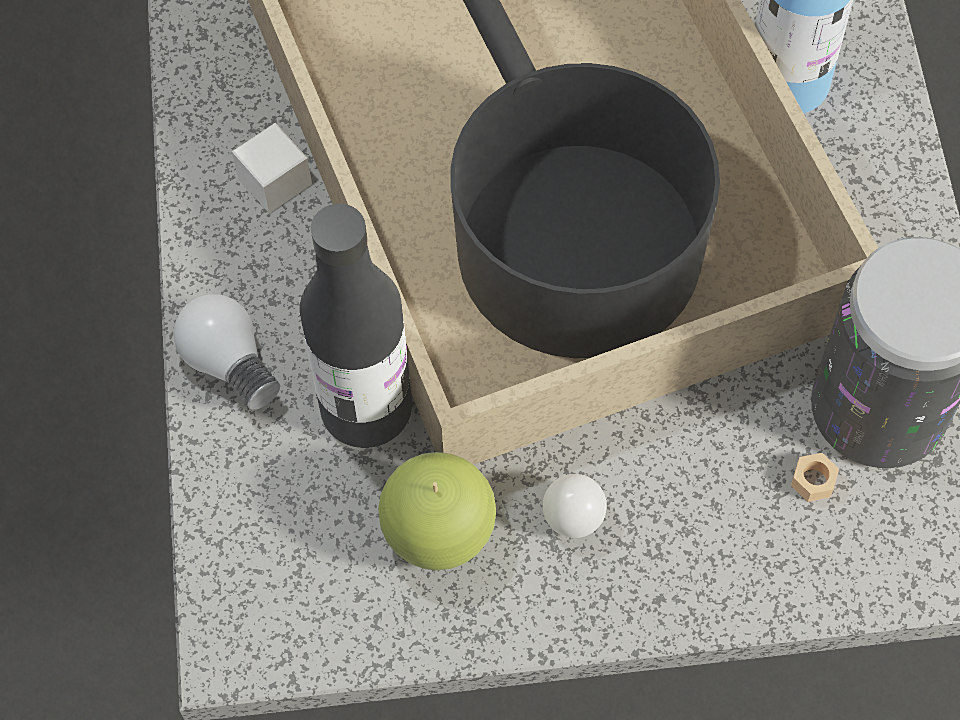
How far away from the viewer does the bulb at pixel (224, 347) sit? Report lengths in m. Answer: 1.23
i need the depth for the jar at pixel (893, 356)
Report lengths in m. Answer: 1.11
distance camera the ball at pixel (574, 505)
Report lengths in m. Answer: 1.19
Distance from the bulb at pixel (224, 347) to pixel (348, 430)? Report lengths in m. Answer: 0.10
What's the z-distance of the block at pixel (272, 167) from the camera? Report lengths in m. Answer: 1.30
